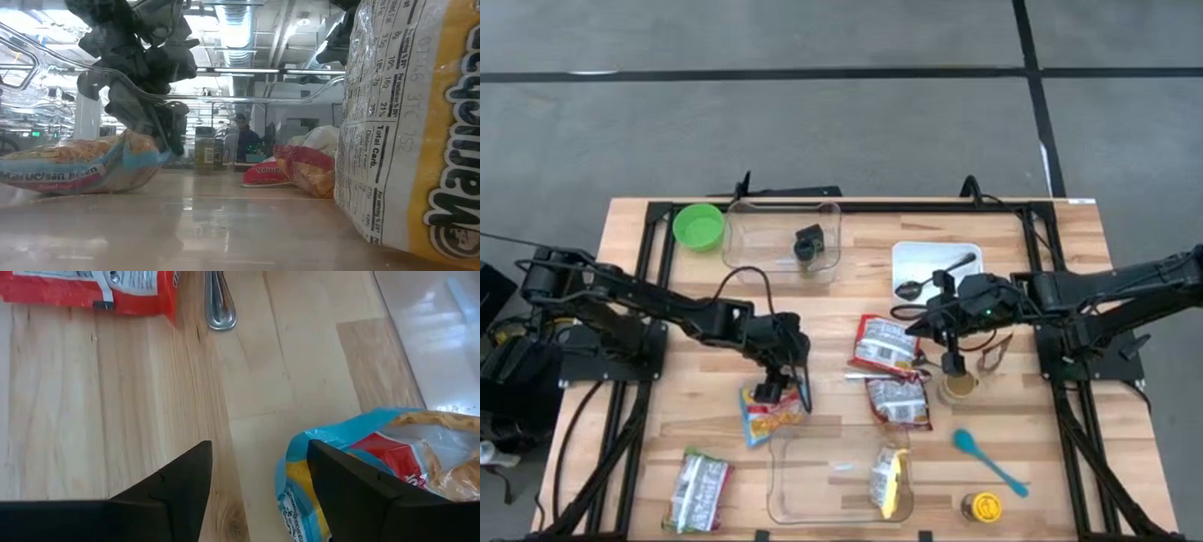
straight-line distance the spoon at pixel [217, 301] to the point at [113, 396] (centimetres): 9.5
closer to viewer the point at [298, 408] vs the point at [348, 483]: point at [348, 483]
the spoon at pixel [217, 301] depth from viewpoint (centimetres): 17.1
